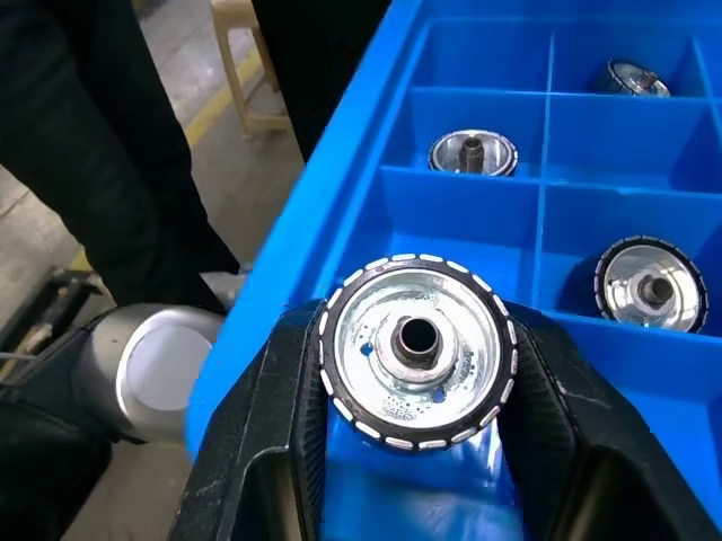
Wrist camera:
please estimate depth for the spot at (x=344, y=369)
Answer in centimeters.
The spot at (x=344, y=369) lies at roughly 7.9 cm from the camera.
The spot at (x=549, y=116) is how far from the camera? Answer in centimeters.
Seen from the camera, the spot at (x=549, y=116) lies at a depth of 17.8 cm.
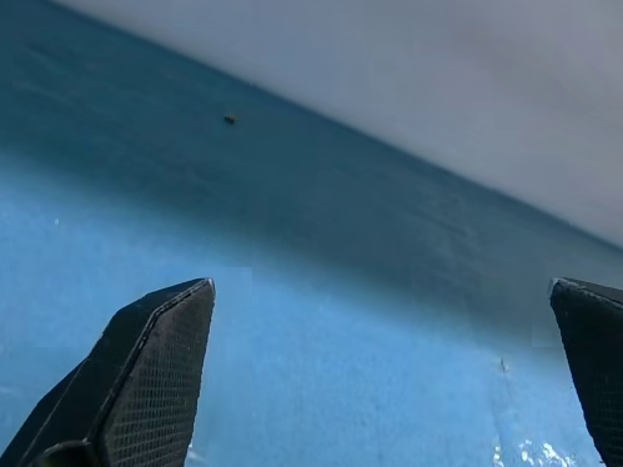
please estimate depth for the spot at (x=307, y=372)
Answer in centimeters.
The spot at (x=307, y=372) lies at roughly 22.0 cm from the camera.
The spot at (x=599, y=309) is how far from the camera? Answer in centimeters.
Seen from the camera, the spot at (x=599, y=309) lies at a depth of 8.3 cm.
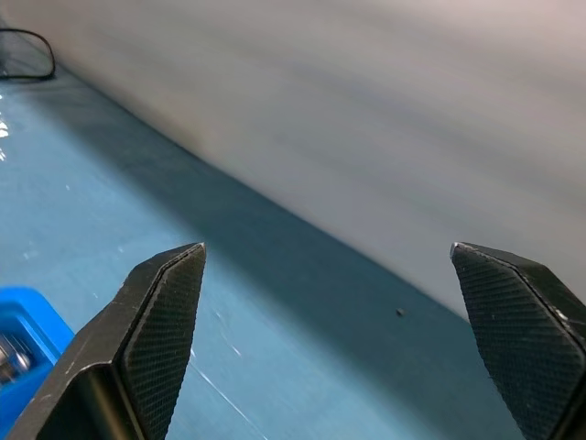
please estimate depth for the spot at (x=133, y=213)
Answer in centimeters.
The spot at (x=133, y=213) lies at roughly 42.7 cm from the camera.
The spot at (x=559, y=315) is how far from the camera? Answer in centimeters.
Seen from the camera, the spot at (x=559, y=315) lies at a depth of 6.5 cm.
